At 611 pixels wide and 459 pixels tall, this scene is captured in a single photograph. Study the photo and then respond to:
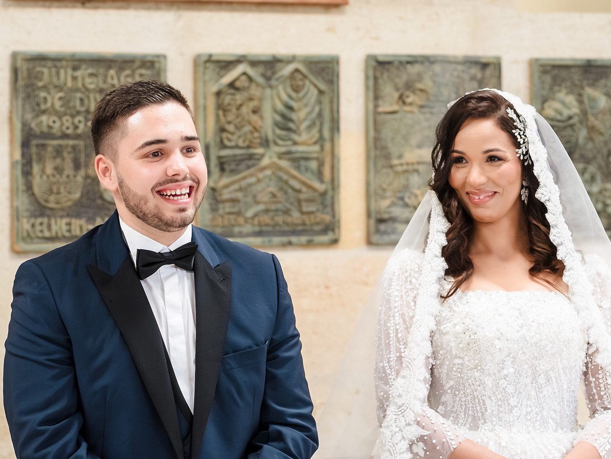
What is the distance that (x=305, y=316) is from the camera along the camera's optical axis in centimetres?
404

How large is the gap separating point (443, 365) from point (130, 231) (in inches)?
45.2

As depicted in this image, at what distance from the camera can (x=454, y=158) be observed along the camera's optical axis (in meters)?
2.57

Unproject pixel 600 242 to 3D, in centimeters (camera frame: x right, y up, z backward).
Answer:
(111, -5, -266)

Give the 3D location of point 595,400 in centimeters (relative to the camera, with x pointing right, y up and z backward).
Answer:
(102, -60, -250)

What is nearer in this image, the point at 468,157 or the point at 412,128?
the point at 468,157

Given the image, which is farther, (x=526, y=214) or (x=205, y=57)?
(x=205, y=57)

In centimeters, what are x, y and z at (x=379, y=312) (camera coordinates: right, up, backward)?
(27, -30, -258)

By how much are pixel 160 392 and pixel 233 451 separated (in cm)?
31

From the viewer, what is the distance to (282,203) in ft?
13.0

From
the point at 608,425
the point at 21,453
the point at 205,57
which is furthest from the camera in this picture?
the point at 205,57

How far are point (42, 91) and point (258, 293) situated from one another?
219 centimetres

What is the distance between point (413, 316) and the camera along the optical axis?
8.15 ft

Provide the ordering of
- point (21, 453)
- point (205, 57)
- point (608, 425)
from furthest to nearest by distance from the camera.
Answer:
point (205, 57) → point (608, 425) → point (21, 453)

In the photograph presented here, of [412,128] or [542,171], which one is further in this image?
[412,128]

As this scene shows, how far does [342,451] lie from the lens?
2642mm

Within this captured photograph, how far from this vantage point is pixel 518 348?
241cm

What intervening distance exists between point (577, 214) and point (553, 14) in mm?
2020

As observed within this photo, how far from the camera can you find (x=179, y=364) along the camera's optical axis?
2.05 meters

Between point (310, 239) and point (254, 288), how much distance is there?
1762 millimetres

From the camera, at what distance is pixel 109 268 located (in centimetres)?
208

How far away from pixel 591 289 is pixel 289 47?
7.25ft

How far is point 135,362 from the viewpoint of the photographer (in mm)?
1973
